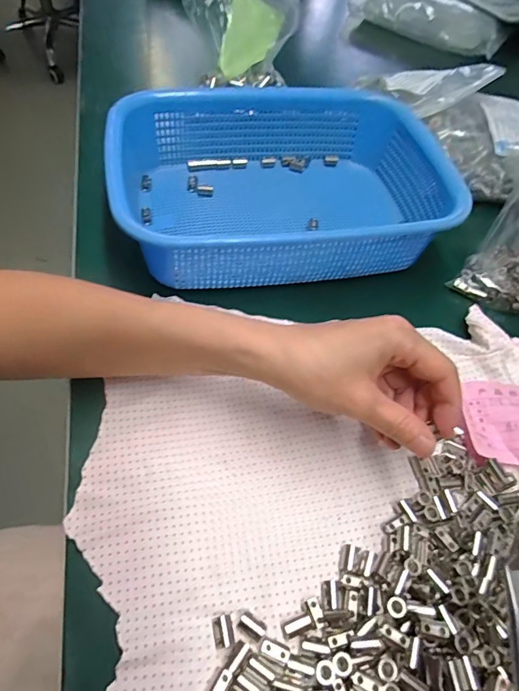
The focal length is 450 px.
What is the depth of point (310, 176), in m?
0.36
